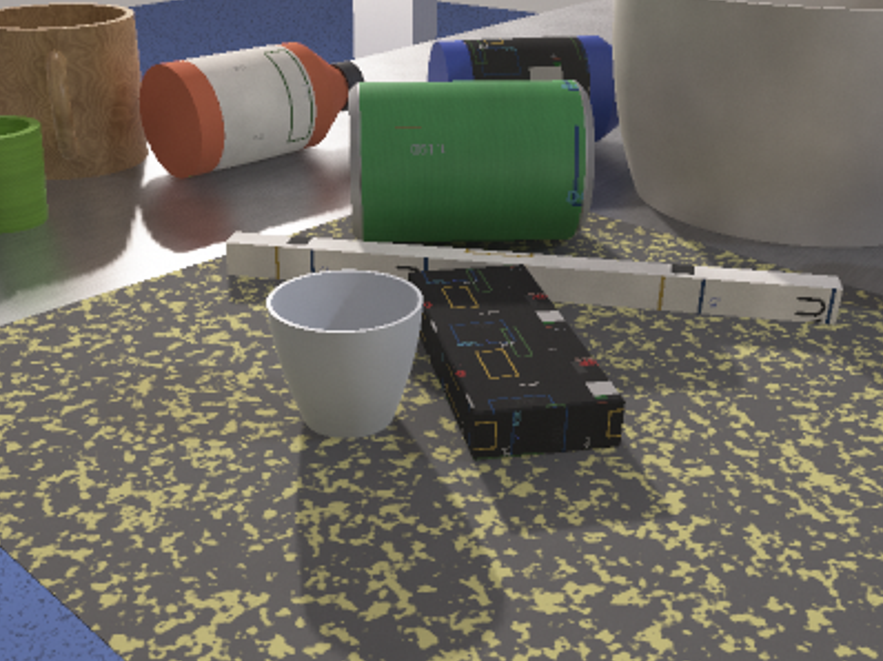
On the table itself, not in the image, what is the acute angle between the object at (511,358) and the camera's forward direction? 12 deg.
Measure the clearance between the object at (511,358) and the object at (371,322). 14 mm.
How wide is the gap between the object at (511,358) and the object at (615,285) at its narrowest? 5 mm.
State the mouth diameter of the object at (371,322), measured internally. 48 mm.
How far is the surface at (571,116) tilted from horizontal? 41 deg.
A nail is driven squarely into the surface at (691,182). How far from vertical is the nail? 72 deg.
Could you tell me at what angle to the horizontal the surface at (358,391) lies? 76 deg.
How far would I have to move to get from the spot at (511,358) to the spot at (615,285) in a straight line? 100 mm.
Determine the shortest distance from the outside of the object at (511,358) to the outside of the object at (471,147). 49 mm.
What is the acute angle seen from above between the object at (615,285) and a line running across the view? 10 deg.
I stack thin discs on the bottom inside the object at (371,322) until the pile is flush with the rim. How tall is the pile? 39 mm.
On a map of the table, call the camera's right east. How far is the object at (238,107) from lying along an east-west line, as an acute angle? 45 deg.
